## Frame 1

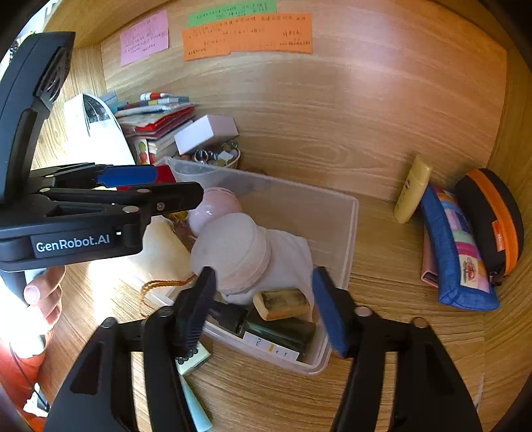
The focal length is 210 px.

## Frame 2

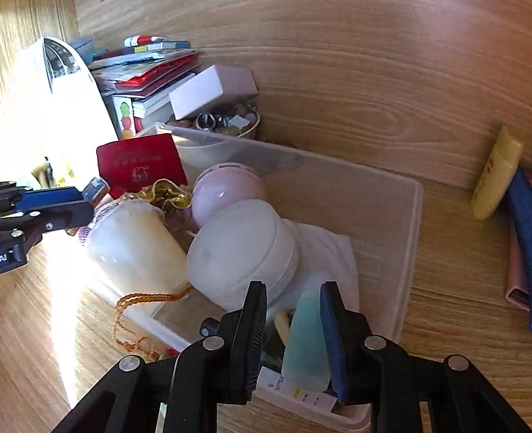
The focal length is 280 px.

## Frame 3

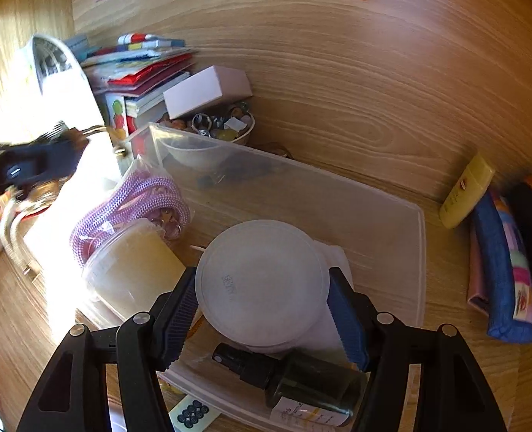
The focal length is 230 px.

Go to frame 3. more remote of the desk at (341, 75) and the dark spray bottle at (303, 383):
desk
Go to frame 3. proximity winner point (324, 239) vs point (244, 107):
point (324, 239)
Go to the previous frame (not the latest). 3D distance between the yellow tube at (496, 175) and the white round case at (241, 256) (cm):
24.6
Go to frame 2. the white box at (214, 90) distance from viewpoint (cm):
24.7
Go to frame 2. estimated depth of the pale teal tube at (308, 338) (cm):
10.5
